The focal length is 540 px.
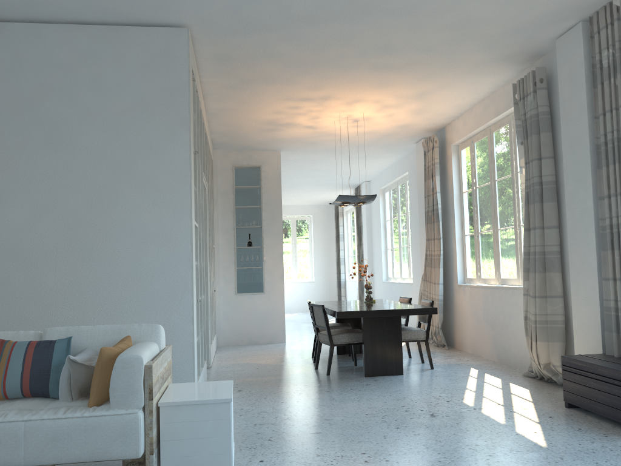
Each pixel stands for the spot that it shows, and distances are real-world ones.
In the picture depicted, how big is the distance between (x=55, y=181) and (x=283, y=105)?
319cm

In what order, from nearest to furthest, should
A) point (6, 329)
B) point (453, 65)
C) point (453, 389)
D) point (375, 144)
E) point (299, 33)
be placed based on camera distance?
point (6, 329) → point (299, 33) → point (453, 389) → point (453, 65) → point (375, 144)

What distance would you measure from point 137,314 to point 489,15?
377 centimetres

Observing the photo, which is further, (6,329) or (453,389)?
(453,389)

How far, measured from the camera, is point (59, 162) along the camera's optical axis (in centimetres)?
427

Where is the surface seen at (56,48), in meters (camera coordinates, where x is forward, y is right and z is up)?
(4.32, -2.04, 1.54)

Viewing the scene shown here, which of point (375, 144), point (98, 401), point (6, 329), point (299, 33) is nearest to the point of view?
point (98, 401)

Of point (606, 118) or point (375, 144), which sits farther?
point (375, 144)

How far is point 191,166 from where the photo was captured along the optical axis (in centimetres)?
444

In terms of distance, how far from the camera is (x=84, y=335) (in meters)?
3.25

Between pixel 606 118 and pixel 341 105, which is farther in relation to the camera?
pixel 341 105

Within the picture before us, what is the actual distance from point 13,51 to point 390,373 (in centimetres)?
465

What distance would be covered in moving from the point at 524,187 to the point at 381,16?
238 centimetres

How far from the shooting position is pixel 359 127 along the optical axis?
25.6 feet

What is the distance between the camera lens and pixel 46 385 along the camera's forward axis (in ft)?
9.84

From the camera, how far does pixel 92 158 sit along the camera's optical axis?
14.1 feet

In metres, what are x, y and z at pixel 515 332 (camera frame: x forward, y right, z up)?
(6.04, 2.31, -1.04)

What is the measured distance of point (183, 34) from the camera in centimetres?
447

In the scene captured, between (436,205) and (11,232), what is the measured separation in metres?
5.56

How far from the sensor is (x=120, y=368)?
8.71ft

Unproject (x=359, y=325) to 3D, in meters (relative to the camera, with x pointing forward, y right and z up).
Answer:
(7.50, 0.68, -1.20)

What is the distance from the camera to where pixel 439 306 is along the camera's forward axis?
770cm

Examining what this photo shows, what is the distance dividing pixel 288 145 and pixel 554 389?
5479 mm
